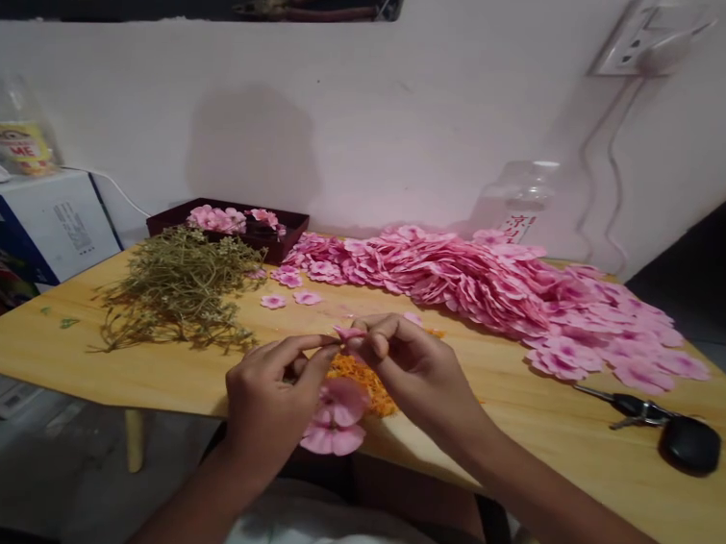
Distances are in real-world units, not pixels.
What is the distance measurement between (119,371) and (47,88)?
0.731m

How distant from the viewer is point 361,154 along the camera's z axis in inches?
20.99

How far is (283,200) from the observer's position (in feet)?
1.990

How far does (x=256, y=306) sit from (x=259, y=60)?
0.498m

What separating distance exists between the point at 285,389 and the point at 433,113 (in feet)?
1.740

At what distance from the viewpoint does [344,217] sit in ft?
2.053

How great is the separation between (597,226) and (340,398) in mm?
581

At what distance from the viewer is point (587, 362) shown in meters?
0.406

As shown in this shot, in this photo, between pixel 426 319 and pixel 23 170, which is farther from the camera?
pixel 23 170

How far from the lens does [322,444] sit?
21.6cm

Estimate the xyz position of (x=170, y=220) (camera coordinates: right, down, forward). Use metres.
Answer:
(-0.350, -0.126, 0.496)

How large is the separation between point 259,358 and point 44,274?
0.745 metres

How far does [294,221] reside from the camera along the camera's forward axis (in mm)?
602

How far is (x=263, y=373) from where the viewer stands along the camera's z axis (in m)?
0.195

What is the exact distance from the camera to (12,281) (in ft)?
1.982

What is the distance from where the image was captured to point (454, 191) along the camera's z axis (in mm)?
573

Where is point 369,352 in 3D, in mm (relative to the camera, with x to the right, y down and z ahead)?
(3, 76, 222)

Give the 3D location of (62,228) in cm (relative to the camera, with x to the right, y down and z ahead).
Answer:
(-66.1, -12.8, 55.4)

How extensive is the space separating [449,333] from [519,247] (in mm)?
211
